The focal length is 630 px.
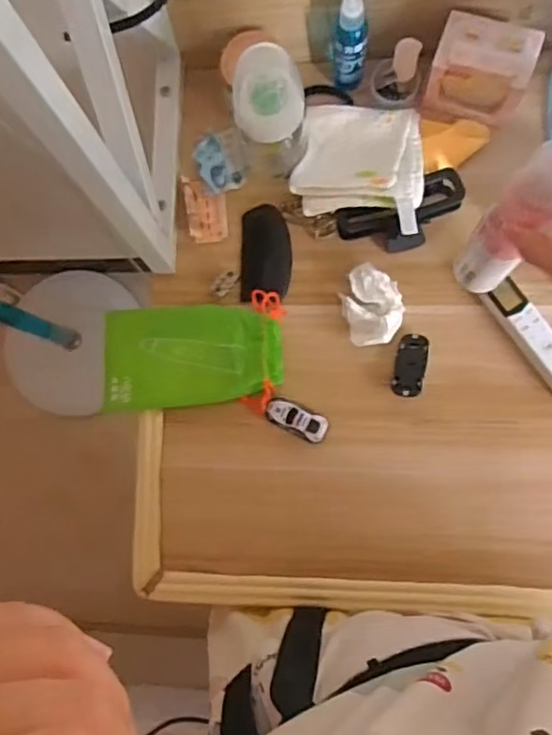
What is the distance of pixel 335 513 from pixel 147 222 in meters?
0.34

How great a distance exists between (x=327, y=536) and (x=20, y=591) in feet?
3.39

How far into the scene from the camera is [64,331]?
1.24m

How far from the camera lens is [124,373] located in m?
0.64

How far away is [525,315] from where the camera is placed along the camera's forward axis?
0.62 m

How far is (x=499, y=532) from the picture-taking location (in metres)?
0.60

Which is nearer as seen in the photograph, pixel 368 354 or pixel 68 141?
pixel 68 141

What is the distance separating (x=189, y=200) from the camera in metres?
0.68

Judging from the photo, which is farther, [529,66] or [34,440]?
[34,440]

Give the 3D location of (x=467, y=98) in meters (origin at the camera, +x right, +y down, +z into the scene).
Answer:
(0.188, -0.263, 0.651)

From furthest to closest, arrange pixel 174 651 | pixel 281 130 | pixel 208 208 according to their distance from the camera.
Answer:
pixel 174 651
pixel 208 208
pixel 281 130

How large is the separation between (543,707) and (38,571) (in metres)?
1.33

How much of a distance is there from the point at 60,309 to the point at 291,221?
0.78 metres

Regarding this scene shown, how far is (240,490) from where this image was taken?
2.134 ft

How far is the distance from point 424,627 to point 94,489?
3.477ft

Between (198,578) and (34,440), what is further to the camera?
(34,440)

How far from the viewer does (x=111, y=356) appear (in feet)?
2.15

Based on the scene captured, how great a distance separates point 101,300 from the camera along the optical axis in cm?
131.6

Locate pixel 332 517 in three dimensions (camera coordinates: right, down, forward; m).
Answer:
(0.058, 0.158, 0.646)

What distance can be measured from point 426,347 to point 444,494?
14.8 centimetres

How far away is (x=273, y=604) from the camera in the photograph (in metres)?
0.63

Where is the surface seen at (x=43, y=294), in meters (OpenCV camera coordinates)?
(-0.478, -0.146, 1.283)

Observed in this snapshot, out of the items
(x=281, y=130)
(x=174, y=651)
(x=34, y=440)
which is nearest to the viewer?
(x=281, y=130)
